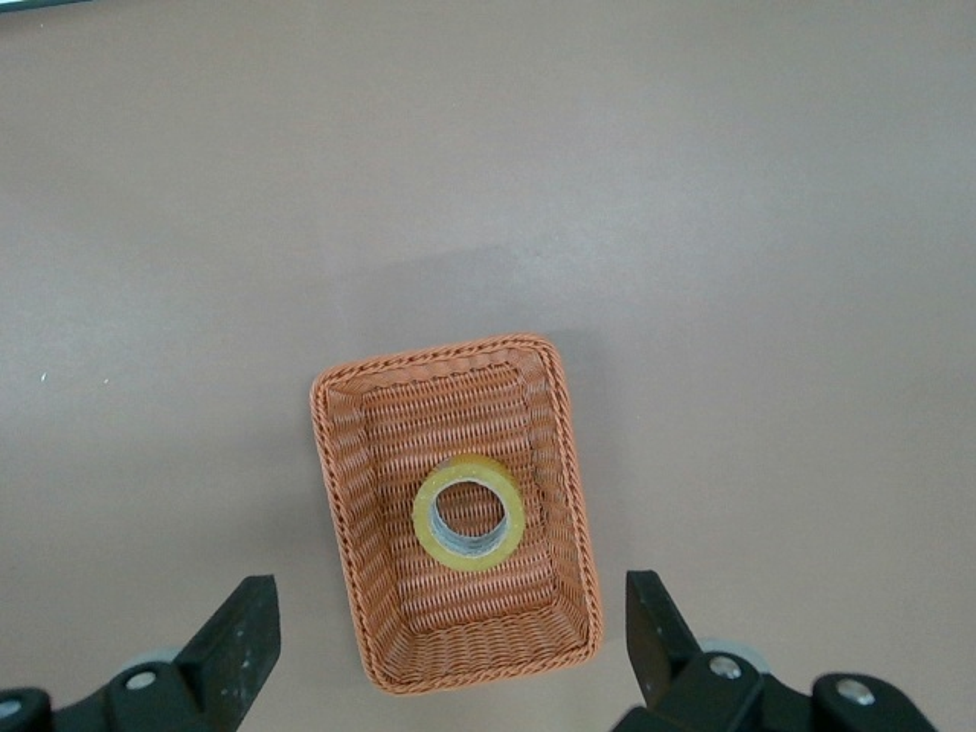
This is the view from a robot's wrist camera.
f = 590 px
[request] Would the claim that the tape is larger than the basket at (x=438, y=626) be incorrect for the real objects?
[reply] yes
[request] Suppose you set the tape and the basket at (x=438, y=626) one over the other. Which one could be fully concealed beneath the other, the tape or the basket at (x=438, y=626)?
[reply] the tape
